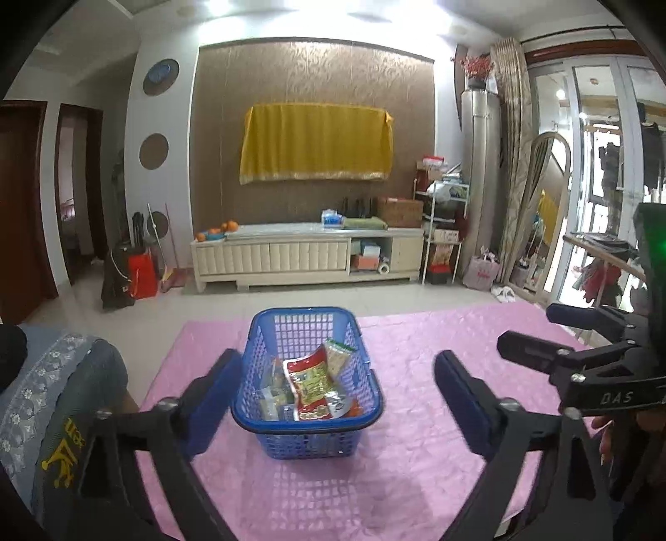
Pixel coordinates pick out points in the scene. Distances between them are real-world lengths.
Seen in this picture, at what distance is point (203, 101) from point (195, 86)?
183 mm

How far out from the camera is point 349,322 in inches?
17.04

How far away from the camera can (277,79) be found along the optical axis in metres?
1.446

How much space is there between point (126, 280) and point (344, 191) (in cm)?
175.6

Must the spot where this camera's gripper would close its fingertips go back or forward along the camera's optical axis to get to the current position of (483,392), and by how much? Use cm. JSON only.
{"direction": "back", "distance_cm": 5.0}

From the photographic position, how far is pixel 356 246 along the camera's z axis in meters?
1.797

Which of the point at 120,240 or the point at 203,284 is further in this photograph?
the point at 120,240

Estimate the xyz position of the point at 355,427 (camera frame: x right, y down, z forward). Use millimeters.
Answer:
(19, 153, 231)

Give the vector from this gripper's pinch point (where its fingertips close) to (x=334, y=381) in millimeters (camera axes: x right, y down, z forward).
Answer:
(-3, 118, 229)

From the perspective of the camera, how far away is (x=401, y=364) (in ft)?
1.621

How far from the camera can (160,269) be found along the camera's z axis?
168.6 centimetres

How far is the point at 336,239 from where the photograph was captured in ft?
5.564

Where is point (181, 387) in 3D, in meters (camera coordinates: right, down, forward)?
(-0.294, 0.204, 0.386)

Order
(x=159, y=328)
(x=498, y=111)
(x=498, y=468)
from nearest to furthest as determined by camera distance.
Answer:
(x=498, y=468) < (x=159, y=328) < (x=498, y=111)

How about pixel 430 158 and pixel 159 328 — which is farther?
pixel 430 158

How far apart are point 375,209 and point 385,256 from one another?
1.328 ft

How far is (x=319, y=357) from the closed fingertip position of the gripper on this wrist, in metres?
0.283

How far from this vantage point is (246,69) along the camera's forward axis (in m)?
1.358

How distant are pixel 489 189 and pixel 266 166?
1725 millimetres

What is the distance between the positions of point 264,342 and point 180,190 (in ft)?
5.814

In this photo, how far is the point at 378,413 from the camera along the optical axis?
0.246m

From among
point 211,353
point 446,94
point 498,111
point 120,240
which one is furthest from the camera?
point 120,240

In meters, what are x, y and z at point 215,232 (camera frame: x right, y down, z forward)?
(-0.817, -0.319, 1.566)

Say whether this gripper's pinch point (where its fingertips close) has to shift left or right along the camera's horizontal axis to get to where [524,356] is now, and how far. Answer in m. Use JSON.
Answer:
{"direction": "right", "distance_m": 0.101}

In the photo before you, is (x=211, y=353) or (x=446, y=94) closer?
(x=211, y=353)

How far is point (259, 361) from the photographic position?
384 mm

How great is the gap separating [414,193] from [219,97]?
5.824 feet
